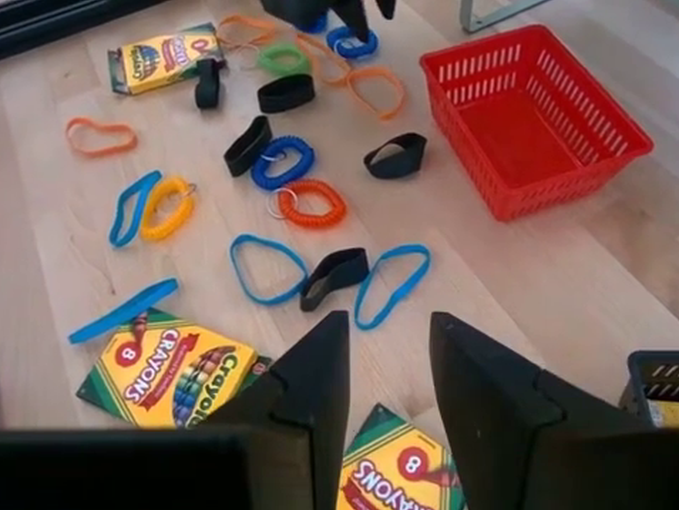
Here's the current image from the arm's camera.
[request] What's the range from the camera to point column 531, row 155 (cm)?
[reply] approximately 37.8 cm
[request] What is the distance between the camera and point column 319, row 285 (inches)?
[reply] approximately 12.6 in
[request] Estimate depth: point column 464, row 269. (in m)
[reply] approximately 0.333 m
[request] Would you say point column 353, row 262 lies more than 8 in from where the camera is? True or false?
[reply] true
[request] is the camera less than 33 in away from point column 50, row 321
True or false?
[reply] true
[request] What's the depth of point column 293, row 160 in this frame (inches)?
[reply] approximately 15.7 in
